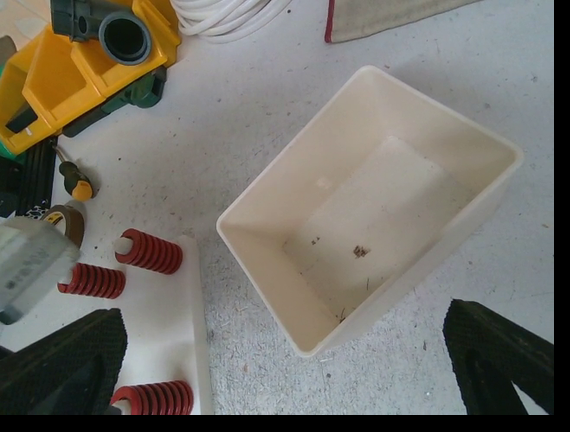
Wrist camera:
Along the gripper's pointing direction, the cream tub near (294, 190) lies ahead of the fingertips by 6.0 inches.
